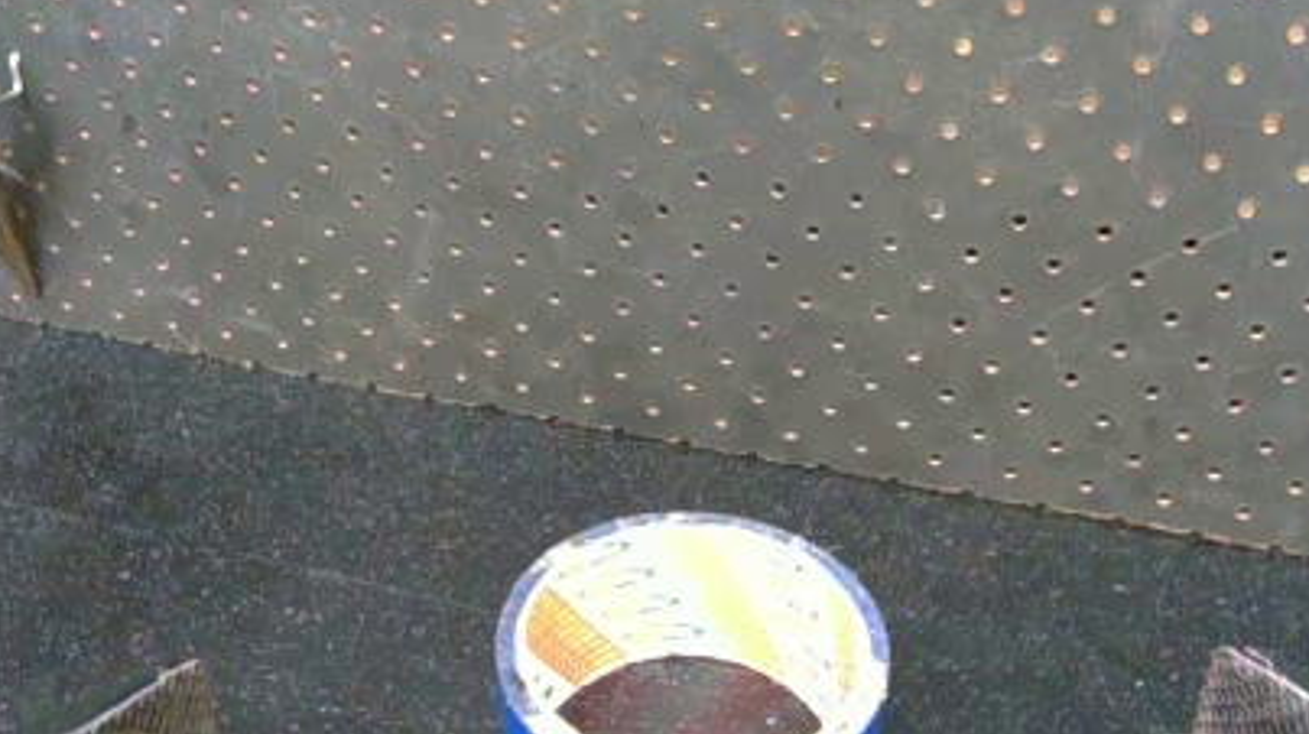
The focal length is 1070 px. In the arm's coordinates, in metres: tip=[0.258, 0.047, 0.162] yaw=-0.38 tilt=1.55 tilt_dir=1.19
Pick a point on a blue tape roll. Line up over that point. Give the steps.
Blue tape roll: at (690, 722)
Where the gripper would land: below the image
Error right in the image ≈ 0.000 m
Error up in the image ≈ 0.130 m
Image right, in the arm's axes = (cos(yaw), sin(yaw)) = (cos(-0.38), sin(-0.38)) = (0.929, -0.371)
Image up, in the arm's axes = (-sin(yaw), cos(yaw)) = (0.371, 0.929)
Move = error right * image right + error up * image up = 0.000 * (0.929, -0.371) + 0.130 * (0.371, 0.929) = (0.048, 0.121) m
Goal = tip + move = (0.258, 0.047) + (0.048, 0.121) = (0.306, 0.168) m
Distance to move = sqrt(0.048^2 + 0.121^2) = 0.130 m
Lined up before moving (within 0.02 m)? 0.130 >= 0.02, so no
